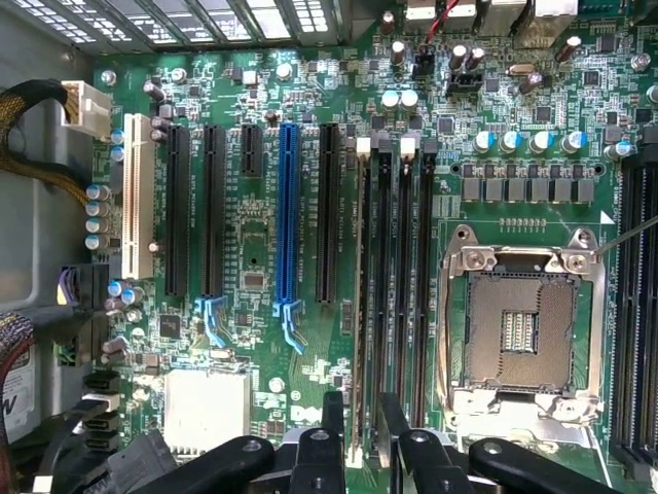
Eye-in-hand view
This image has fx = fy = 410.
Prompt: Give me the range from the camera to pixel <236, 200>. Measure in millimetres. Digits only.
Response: 218

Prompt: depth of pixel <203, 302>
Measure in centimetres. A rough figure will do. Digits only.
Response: 21

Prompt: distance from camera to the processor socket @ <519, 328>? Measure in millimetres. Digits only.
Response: 199

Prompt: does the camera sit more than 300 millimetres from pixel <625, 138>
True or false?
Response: false

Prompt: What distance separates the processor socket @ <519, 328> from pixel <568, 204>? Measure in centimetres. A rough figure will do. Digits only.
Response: 6

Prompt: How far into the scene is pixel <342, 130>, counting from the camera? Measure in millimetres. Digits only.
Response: 209

